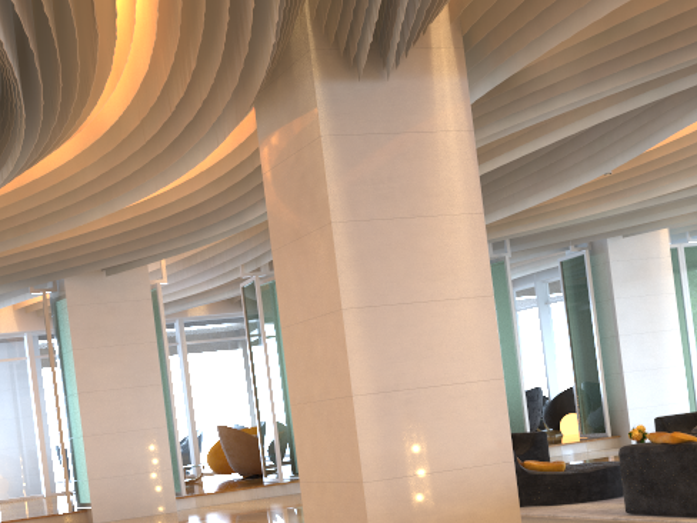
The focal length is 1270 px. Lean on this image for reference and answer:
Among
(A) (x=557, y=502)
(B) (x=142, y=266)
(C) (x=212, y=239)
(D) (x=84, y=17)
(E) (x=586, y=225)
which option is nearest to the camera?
(D) (x=84, y=17)

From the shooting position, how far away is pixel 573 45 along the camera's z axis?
10.6 meters

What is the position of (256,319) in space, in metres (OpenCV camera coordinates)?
(-1.43, 0.90, 19.68)

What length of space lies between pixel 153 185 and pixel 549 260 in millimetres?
14052

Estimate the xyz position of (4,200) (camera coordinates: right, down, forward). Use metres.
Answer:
(-3.76, -0.66, 13.84)

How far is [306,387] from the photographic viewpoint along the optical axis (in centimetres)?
980

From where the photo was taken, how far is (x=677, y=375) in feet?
71.8

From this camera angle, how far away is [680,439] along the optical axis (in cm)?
988

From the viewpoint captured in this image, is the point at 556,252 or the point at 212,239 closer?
the point at 212,239

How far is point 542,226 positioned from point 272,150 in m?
9.49

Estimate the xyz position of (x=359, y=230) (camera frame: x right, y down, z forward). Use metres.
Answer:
(0.07, -0.21, 9.25)

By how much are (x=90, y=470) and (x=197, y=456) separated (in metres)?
8.39

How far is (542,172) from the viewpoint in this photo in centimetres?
1581

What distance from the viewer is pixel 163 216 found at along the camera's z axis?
50.7ft

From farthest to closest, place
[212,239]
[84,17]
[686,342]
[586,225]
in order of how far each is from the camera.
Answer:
[686,342], [586,225], [212,239], [84,17]

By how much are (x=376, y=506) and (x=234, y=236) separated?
9.93m

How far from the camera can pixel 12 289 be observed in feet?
60.3

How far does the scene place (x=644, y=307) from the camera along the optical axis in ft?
71.6

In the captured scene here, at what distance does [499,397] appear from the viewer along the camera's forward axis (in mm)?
9488

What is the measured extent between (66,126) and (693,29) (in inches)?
205

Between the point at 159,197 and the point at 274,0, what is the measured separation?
25.1ft

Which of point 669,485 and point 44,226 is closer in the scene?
point 669,485

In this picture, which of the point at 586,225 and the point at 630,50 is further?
the point at 586,225
